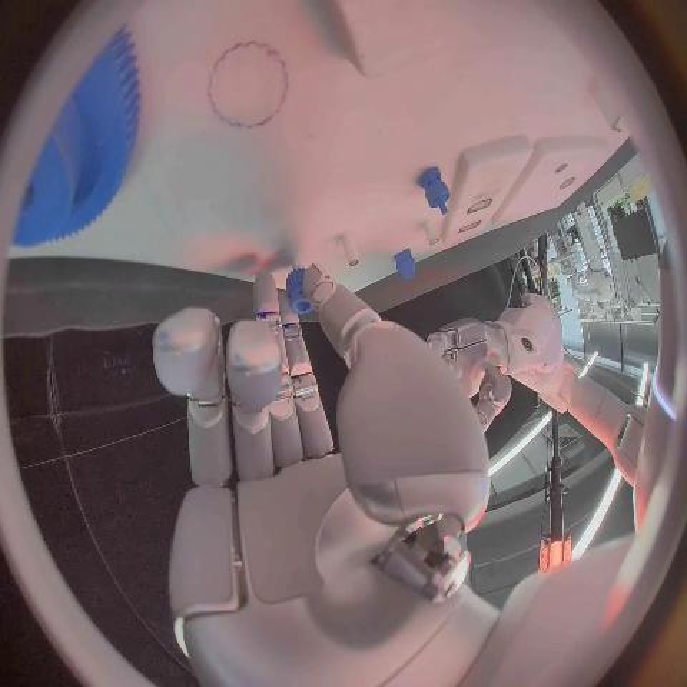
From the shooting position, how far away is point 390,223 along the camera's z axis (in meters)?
0.138

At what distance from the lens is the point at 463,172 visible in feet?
0.281

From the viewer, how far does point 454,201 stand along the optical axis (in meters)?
0.115

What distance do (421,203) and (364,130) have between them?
0.267 feet

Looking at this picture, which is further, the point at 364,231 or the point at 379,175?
the point at 364,231

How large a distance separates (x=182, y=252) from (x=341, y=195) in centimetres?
9.0

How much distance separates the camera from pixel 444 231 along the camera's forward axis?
164 mm

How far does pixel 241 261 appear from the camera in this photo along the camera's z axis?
0.370 ft

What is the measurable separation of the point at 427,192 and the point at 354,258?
0.201 ft

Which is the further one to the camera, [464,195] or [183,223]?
[464,195]

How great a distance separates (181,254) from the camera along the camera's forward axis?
0.260ft

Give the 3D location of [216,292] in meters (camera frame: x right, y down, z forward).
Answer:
(-0.108, -0.037, 0.152)

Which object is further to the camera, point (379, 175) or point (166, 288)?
point (166, 288)

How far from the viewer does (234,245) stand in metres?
0.097

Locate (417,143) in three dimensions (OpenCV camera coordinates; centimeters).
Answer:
(3.9, -7.7, 7.0)

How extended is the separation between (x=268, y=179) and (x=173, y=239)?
5.2 centimetres

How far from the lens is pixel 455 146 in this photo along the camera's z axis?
7.2cm

